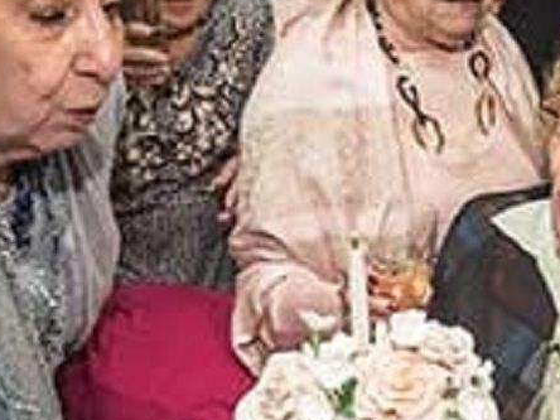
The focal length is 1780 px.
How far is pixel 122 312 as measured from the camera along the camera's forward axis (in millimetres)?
2271

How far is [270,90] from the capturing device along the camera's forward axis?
2.45 metres

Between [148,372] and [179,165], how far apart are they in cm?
42

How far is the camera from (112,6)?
1802mm

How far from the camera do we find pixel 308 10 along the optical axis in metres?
2.55

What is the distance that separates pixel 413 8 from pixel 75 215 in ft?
2.28

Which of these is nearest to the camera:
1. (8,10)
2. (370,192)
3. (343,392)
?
(343,392)

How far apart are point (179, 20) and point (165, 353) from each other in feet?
1.97

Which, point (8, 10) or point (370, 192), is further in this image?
point (370, 192)

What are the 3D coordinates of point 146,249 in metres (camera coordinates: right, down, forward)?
(-0.19, 0.06, 2.55)

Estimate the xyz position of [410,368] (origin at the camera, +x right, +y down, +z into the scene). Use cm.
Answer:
(9, 11, 123)

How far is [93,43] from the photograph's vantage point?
5.72ft

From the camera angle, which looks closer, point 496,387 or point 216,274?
point 496,387

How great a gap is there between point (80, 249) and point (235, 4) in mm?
814

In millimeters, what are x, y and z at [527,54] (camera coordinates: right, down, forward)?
(417, -261, 2980)

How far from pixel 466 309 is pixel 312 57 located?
0.64 metres

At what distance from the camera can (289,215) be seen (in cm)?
239

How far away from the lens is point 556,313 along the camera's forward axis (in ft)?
6.12

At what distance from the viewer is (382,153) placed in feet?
7.86

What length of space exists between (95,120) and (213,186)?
2.16ft

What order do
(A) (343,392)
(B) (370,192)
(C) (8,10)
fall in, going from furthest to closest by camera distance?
(B) (370,192) → (C) (8,10) → (A) (343,392)

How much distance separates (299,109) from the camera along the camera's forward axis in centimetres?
242

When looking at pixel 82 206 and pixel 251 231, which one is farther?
pixel 251 231
